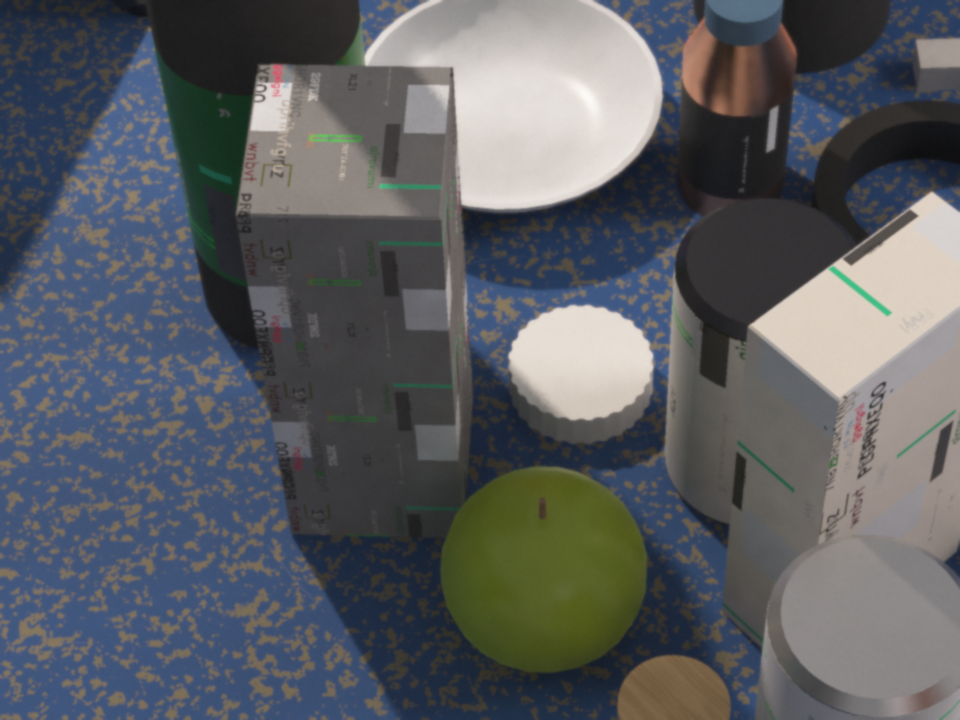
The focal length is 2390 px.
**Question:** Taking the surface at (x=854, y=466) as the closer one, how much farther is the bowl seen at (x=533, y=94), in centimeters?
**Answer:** 27.1 centimeters

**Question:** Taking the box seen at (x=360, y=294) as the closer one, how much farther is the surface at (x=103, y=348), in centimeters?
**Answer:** 17.7 centimeters

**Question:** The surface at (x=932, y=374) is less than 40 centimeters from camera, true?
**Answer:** no

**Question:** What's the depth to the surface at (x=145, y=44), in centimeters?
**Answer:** 107.6 centimeters

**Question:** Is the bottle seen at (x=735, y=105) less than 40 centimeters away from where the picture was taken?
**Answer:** no

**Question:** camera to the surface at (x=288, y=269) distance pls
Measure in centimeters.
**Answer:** 78.6 centimeters

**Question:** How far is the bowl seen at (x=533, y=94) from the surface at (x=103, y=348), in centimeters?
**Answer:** 22.1 centimeters

